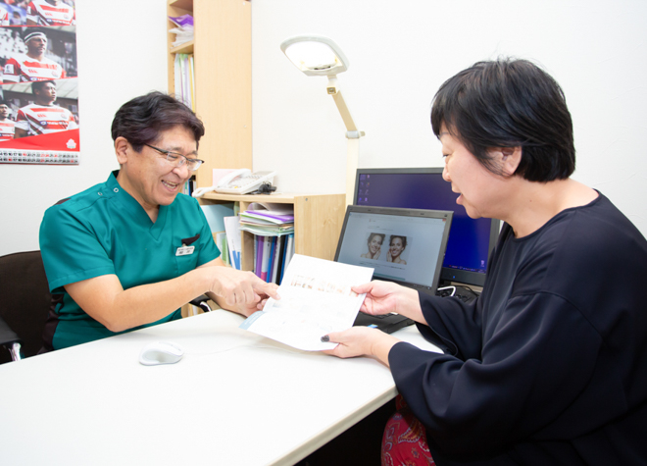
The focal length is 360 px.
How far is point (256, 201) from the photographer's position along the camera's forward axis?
1639mm

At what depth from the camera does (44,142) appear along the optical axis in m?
1.87

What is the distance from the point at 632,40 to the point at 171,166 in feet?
5.13

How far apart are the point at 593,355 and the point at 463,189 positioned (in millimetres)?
393

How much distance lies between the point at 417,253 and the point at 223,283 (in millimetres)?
676

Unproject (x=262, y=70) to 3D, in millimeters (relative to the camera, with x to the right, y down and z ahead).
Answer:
(-380, -1010, 2264)

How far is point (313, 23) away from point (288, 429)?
79.7 inches

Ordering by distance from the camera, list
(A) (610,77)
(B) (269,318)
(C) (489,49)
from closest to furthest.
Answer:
(B) (269,318), (A) (610,77), (C) (489,49)

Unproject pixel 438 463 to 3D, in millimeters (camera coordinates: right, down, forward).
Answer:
(243, 485, 769)

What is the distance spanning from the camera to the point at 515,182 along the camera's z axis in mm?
742

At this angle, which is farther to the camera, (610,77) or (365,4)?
(365,4)

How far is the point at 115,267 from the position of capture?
3.61 ft

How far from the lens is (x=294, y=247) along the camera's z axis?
156cm

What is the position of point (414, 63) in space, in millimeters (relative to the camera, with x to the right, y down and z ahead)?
(416, -777, 1672)

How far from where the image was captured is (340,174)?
1974 millimetres

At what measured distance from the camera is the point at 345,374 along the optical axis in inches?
32.2

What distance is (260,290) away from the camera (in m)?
1.07

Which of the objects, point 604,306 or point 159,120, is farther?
point 159,120

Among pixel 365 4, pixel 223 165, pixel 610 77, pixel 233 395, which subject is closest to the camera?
pixel 233 395

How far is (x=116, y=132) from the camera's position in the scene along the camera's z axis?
1.14 metres

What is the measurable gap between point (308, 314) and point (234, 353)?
0.21m

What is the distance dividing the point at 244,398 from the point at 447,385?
391 millimetres

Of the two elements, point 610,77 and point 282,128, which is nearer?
point 610,77
